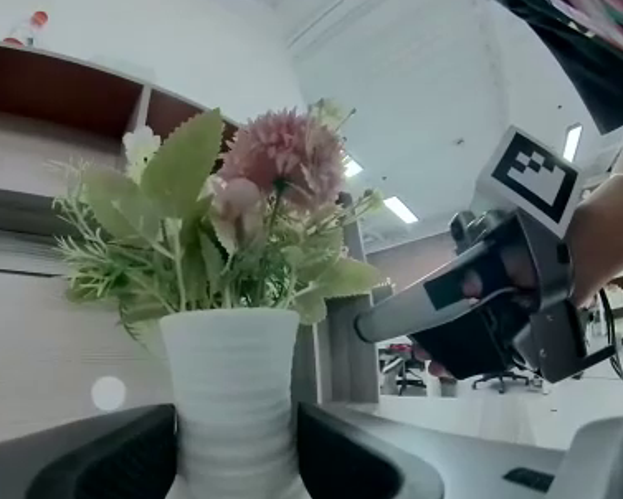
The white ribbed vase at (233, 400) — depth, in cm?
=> About 7.6 cm from the camera.
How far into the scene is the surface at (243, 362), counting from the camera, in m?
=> Somewhere near 0.080 m.
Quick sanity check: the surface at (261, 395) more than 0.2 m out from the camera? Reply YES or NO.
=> NO.
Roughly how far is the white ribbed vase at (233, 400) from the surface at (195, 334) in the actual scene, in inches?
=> Straight line: 1.1 in.
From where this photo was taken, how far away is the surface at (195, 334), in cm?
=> About 8.0 cm from the camera.
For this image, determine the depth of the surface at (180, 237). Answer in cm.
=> Looks like 10.0 cm.
